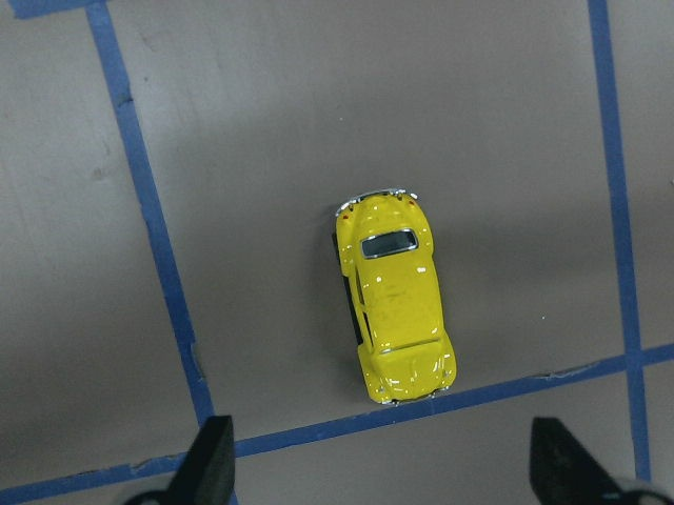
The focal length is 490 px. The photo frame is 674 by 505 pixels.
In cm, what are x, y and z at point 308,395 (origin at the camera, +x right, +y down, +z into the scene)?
(-1.7, 7.7, 26.6)

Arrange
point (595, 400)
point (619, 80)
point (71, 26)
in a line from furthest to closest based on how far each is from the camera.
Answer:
point (595, 400) → point (619, 80) → point (71, 26)

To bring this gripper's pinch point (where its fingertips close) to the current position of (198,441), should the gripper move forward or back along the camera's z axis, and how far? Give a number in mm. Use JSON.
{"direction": "back", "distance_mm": 31}

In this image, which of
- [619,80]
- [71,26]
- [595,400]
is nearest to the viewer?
[71,26]

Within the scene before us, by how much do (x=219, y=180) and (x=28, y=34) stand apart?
0.358 feet

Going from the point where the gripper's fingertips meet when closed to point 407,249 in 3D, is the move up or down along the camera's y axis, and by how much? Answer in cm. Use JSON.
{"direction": "up", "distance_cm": 6.0}

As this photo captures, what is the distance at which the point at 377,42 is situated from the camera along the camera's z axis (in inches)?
9.37

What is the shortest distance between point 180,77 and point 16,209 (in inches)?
4.10

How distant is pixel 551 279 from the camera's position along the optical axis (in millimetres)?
264

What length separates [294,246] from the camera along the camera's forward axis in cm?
25.2

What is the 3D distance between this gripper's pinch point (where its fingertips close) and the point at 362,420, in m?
0.116

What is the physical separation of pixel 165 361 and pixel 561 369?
21.7 cm

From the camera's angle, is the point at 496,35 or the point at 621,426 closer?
the point at 496,35

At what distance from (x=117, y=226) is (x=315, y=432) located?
0.497 feet

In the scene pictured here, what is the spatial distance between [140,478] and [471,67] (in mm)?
279

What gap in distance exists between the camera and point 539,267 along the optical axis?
263 mm

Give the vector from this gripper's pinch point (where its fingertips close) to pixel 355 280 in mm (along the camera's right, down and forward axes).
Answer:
(-5, -45, 72)

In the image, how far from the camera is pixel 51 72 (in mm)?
230

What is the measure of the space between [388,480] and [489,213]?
0.526 feet

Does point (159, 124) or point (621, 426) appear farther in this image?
point (621, 426)

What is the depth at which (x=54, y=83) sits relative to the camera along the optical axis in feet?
0.757

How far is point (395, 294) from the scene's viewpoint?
227 millimetres

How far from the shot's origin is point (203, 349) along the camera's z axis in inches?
10.15

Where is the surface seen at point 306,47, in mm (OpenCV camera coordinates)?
(-16, -100, 236)

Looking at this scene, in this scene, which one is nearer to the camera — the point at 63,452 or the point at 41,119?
the point at 41,119

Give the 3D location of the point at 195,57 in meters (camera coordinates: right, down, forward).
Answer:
(-0.069, -0.094, 0.233)

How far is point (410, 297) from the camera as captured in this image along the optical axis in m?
0.228
